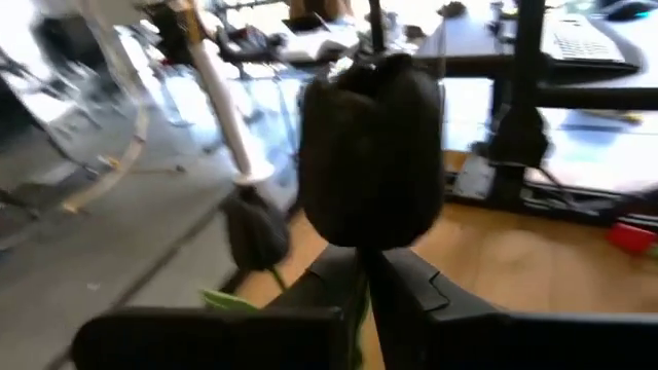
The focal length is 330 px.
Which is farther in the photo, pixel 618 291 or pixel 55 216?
pixel 55 216

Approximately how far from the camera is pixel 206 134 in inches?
128.85

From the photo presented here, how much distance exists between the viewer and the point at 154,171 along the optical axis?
2860 mm

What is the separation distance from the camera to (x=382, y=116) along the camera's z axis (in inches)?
3.05

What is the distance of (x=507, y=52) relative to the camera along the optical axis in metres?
0.80

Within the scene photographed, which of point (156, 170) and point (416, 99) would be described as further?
point (156, 170)

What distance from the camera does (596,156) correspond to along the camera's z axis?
78.64 inches

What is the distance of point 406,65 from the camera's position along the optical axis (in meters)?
0.08

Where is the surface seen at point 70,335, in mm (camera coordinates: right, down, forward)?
(-1285, 724, 1619)

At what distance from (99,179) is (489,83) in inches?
125.15

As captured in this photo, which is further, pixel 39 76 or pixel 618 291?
pixel 39 76

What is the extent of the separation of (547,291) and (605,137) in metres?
2.31

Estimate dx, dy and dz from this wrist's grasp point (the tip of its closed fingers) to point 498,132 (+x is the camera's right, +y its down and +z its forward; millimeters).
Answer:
(262, -111, 433)

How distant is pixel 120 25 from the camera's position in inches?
138.24

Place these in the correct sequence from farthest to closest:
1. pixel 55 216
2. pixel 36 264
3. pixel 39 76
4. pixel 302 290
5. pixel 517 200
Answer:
pixel 39 76, pixel 55 216, pixel 36 264, pixel 517 200, pixel 302 290

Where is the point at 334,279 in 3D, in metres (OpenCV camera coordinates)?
(0.001, 0.019, 0.071)

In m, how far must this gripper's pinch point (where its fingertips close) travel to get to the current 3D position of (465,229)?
0.50

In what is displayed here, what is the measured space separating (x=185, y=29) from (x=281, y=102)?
5.206 ft

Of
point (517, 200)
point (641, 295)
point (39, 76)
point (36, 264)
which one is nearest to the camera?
point (641, 295)

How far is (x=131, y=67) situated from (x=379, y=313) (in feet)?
16.02

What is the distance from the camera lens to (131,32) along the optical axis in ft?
12.47

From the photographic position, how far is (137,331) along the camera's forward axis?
3.5cm

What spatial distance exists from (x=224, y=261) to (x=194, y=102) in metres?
2.75

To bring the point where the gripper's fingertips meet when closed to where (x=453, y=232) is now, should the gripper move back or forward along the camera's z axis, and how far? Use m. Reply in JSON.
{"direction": "forward", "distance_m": 0.450}

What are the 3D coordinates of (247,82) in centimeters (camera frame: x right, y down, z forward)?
(-102.8, -128.1, 403.2)

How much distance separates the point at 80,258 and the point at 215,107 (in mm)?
1281

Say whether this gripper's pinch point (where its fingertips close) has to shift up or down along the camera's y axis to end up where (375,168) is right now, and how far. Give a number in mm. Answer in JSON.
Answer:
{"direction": "up", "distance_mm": 24}
